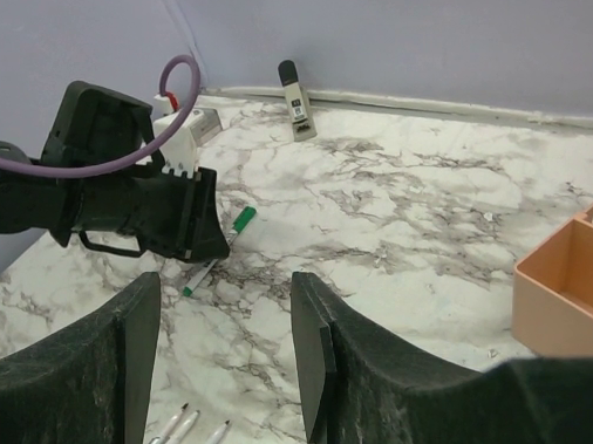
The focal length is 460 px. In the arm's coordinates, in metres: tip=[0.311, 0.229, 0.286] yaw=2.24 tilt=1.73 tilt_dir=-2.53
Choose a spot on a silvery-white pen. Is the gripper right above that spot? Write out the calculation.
Silvery-white pen: at (157, 441)
Spot straight below the gripper: below the image
Offset right in the image ≈ -0.175 m
Offset up in the image ≈ 0.087 m
Image right, in the arm's axes = (cos(yaw), sin(yaw)) = (cos(2.24), sin(2.24)) = (-0.620, 0.784)
Image up, in the arm's axes = (-sin(yaw), cos(yaw)) = (-0.784, -0.620)
Move = offset right × image right + offset up × image up = -0.175 × (-0.620, 0.784) + 0.087 × (-0.784, -0.620) = (0.040, -0.191) m
Goal = tip + move = (0.311, 0.229) + (0.040, -0.191) = (0.351, 0.038) m
Distance to move = √(0.040² + (-0.191)²) = 0.195 m
Lined up (within 0.02 m)? 0.195 ≥ 0.02, so no
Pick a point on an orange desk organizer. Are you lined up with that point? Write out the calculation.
Orange desk organizer: at (566, 286)
Spot straight below the gripper: below the image
Offset right in the image ≈ 0.195 m
Offset up in the image ≈ 0.144 m
Image right, in the arm's axes = (cos(yaw), sin(yaw)) = (cos(2.24), sin(2.24)) = (-0.620, 0.784)
Image up, in the arm's axes = (-sin(yaw), cos(yaw)) = (-0.784, -0.620)
Move = offset right × image right + offset up × image up = 0.195 × (-0.620, 0.784) + 0.144 × (-0.784, -0.620) = (-0.234, 0.064) m
Goal = tip + move = (0.311, 0.229) + (-0.234, 0.064) = (0.077, 0.293) m
Distance to move = √((-0.234)² + 0.064²) = 0.243 m
Lined up (within 0.02 m)? 0.243 ≥ 0.02, so no
